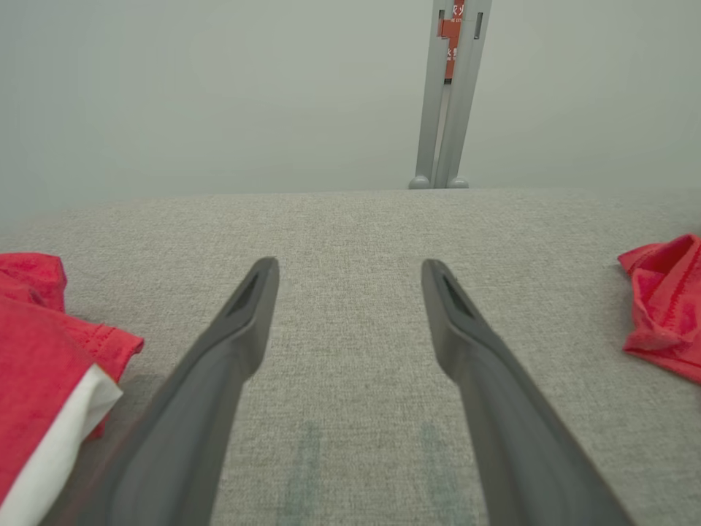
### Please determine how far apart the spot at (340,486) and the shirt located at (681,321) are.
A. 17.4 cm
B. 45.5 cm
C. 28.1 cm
A.

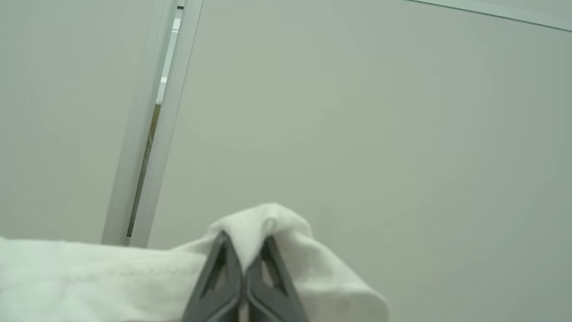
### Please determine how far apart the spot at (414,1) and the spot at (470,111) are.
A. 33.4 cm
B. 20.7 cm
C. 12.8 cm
B.

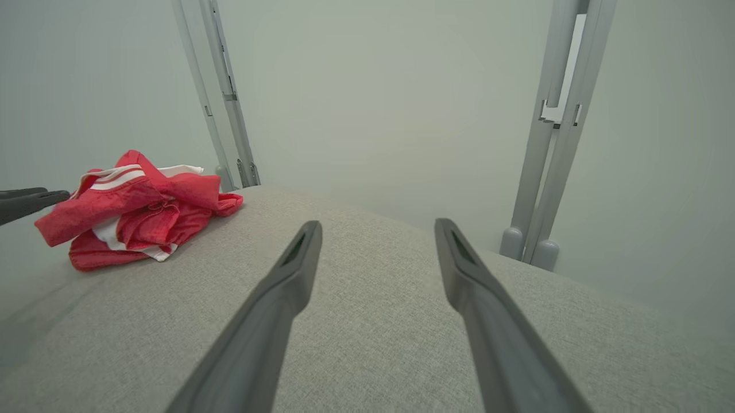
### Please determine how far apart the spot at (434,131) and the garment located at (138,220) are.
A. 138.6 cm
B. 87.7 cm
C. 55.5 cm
C.

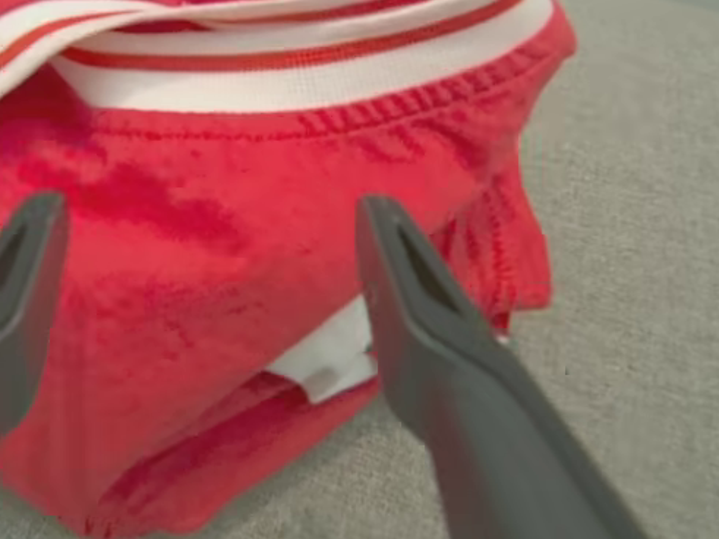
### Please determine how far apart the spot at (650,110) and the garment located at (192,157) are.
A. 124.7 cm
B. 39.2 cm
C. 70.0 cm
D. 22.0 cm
D.

